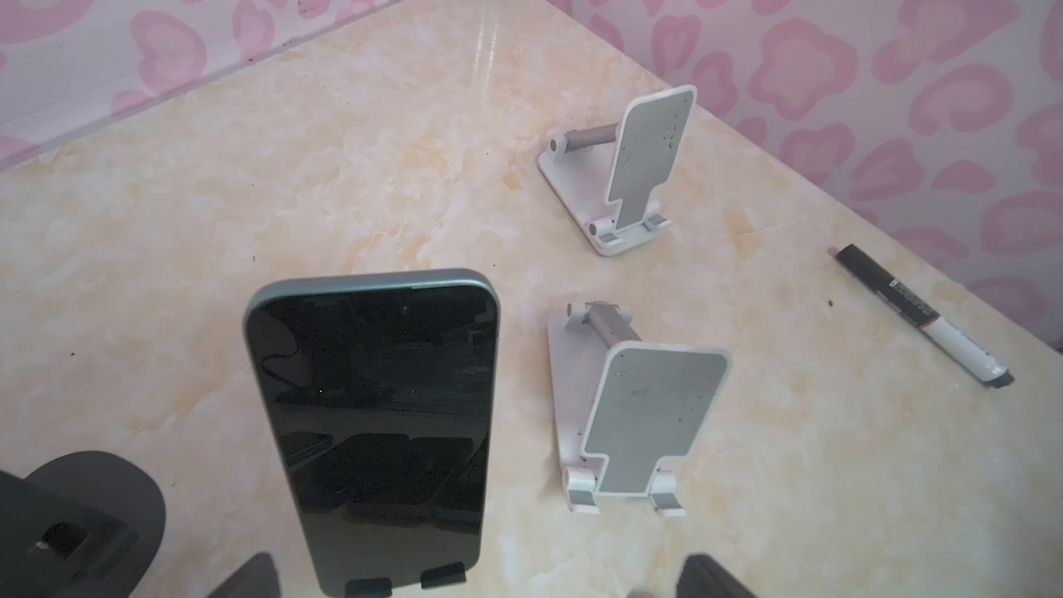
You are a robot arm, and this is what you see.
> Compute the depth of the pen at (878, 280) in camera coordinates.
0.359 m
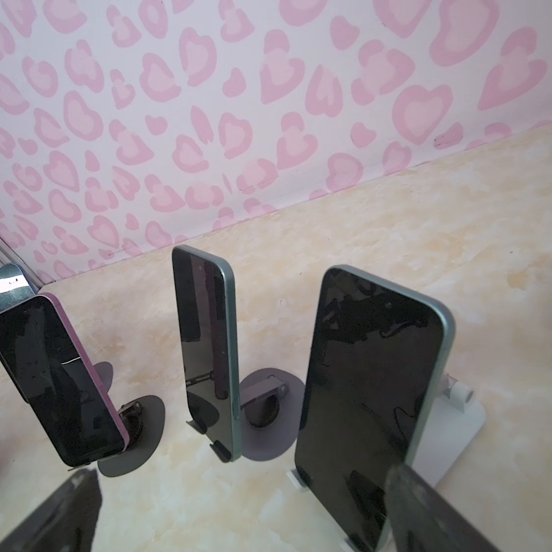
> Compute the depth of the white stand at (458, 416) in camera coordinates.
0.228 m
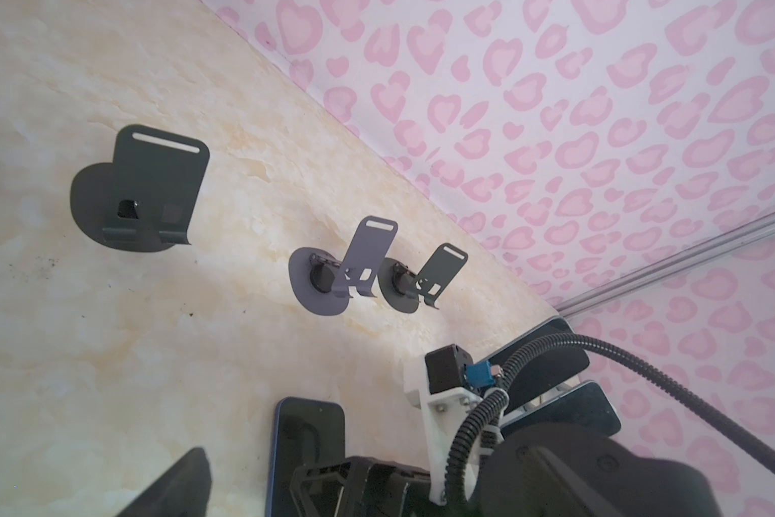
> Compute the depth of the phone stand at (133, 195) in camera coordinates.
0.242 m
